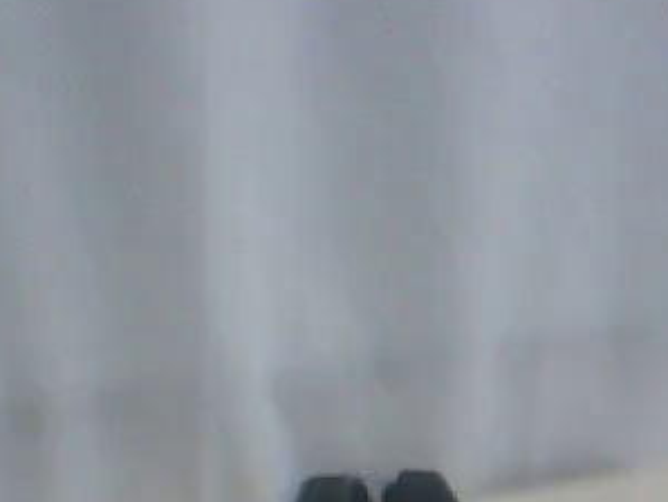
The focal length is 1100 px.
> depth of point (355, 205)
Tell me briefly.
The scene depth at point (355, 205) is 0.654m.
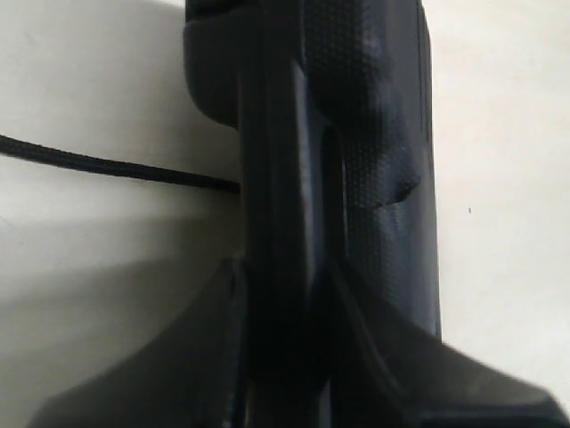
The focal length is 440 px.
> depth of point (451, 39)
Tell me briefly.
The scene depth at point (451, 39) is 0.423m.
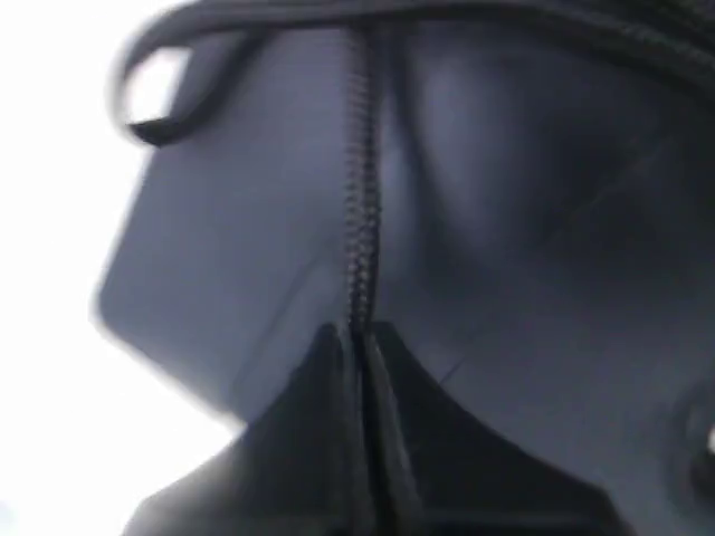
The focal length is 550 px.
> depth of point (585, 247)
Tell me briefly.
The scene depth at point (585, 247) is 0.137m.
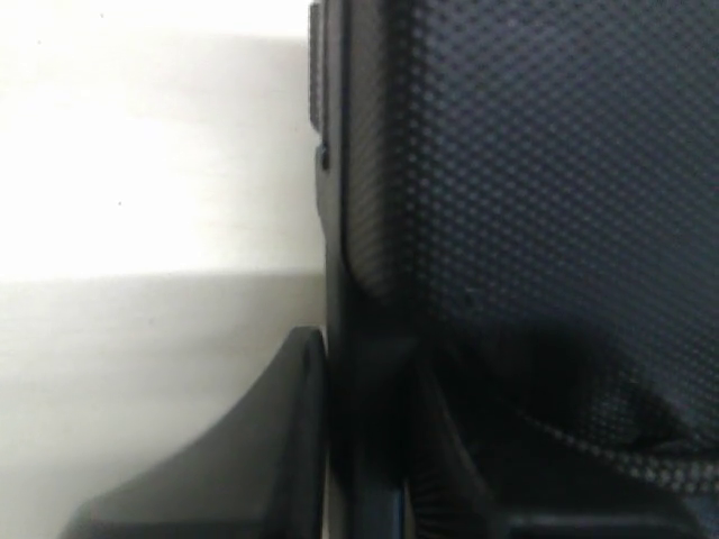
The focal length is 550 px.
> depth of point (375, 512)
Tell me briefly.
The scene depth at point (375, 512) is 0.101m.
